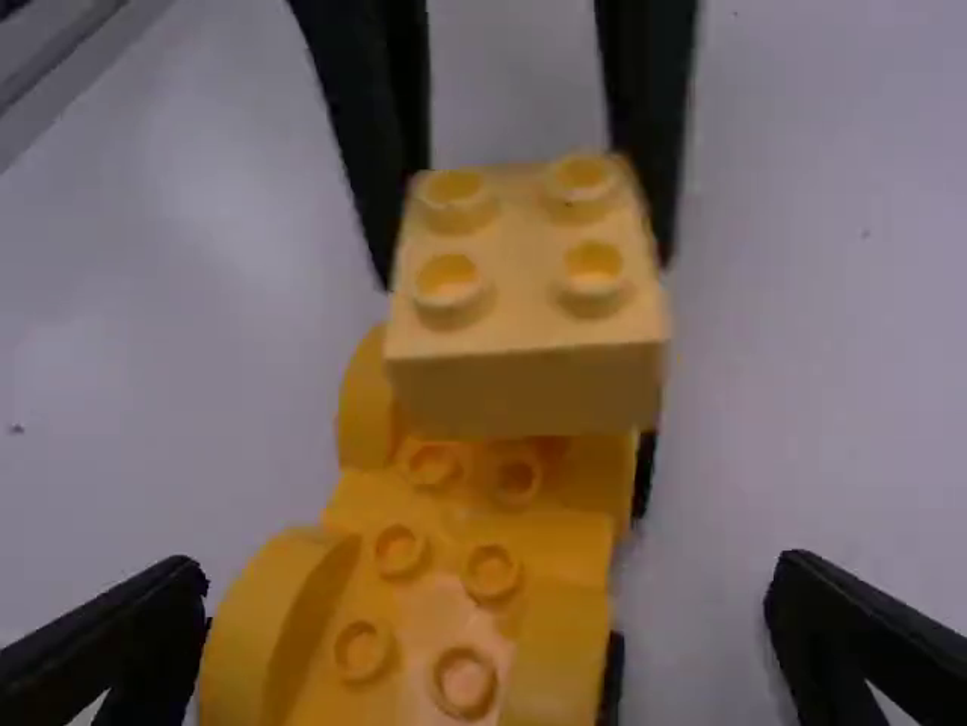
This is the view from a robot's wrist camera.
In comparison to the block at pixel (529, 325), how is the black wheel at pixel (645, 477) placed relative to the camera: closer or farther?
farther
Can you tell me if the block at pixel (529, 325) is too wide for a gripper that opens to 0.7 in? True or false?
true
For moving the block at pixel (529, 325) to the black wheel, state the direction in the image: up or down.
down
